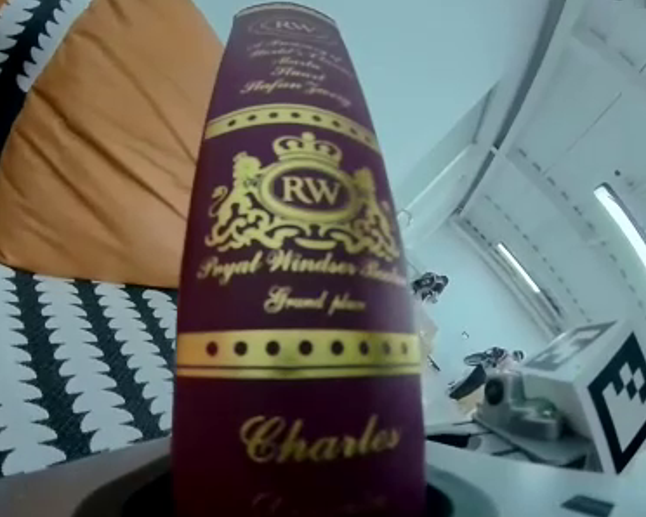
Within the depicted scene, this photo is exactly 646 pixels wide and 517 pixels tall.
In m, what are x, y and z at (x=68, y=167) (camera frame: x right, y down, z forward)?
(-0.240, -0.102, 0.185)

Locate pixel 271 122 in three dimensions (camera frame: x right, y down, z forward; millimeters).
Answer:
(-18, -52, 96)

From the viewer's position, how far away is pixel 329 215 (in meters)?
0.09

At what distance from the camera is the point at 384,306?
0.267 ft

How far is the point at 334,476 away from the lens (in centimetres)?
5.7

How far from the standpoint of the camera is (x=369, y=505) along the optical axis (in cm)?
5.7

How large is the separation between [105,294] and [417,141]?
157.6 centimetres

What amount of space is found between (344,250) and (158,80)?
0.984 feet

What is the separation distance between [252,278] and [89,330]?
0.24 m

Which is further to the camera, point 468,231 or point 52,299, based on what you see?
point 468,231

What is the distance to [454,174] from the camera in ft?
10.69

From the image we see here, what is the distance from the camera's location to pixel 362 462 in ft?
0.20

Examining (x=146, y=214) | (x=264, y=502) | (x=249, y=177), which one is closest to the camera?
(x=264, y=502)

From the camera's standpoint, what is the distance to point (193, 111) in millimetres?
282

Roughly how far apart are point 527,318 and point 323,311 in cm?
666.4

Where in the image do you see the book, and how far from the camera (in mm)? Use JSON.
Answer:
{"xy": [299, 278], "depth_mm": 74}

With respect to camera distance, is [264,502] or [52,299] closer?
[264,502]

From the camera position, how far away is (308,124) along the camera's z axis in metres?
0.10
